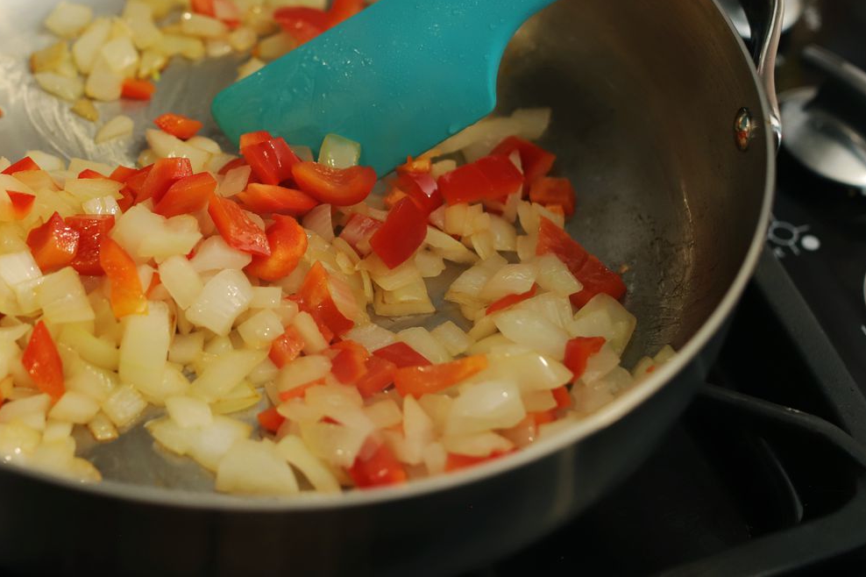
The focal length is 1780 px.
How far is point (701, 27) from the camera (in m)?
0.499
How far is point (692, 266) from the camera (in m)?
0.486
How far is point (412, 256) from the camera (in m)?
0.496
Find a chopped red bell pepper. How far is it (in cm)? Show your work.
Position in the image: (438, 374)
Endpoints: (396, 387), (486, 361)
Span in the image = √((486 − 396)² + (387 − 361)²) = 94 px
Actual span ≈ 2.4 cm
Depth = focal length × actual span / span in the image = 1780 × 2.4 / 94 = 45.4 cm
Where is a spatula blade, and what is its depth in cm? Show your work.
Position in the image: (383, 75)
Endpoints: (223, 128), (517, 25)
Span in the image = √((517 − 223)² + (128 − 25)²) = 312 px
Actual span ≈ 8.9 cm
Depth = focal length × actual span / span in the image = 1780 × 8.9 / 312 = 50.8 cm
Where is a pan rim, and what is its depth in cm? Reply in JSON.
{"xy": [209, 500], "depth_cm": 36.5}
